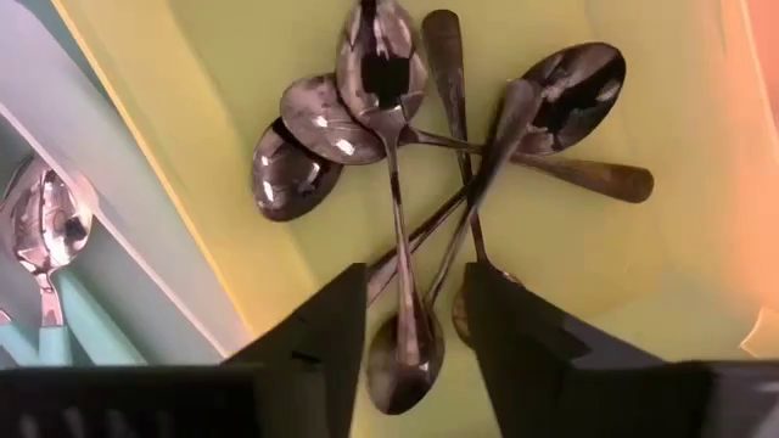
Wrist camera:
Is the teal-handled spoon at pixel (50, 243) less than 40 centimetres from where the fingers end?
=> yes
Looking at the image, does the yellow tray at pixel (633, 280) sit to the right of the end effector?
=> yes
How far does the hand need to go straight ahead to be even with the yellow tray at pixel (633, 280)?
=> about 7.8 centimetres
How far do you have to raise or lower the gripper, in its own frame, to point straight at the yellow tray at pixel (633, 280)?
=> down: 4.2 centimetres
